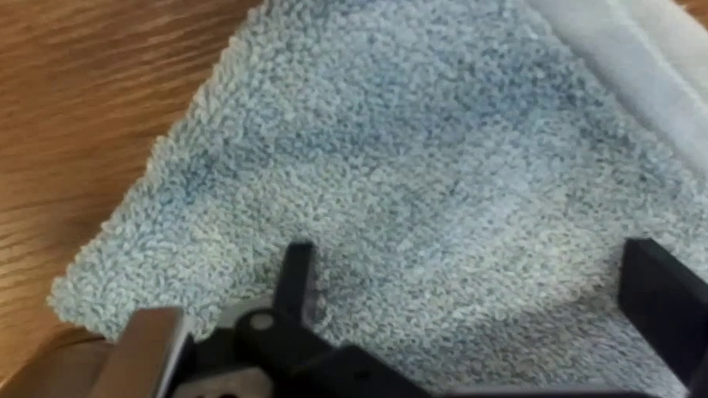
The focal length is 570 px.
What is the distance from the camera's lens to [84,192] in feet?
0.603

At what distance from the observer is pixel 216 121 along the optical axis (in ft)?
0.518

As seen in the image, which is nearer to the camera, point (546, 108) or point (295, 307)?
point (295, 307)

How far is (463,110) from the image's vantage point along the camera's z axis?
6.12 inches

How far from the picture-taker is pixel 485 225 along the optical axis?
0.545ft

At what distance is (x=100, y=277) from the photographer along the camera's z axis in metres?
0.170

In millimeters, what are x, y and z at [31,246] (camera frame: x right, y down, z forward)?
(-105, 15, 190)

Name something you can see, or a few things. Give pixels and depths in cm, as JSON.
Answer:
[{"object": "towel", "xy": [434, 144], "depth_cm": 15.9}]

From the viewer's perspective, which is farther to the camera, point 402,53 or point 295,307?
point 402,53

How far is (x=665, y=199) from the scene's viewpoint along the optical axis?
15.9cm

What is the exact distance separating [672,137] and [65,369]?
18.5 centimetres

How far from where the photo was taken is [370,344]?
17.6 cm

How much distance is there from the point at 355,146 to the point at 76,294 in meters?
0.094

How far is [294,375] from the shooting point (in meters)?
0.098

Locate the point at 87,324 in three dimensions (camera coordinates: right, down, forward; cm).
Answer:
(-8.0, 3.8, 17.3)

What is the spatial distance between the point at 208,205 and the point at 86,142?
48mm

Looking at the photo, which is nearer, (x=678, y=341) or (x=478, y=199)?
(x=678, y=341)

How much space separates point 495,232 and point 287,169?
0.064 metres
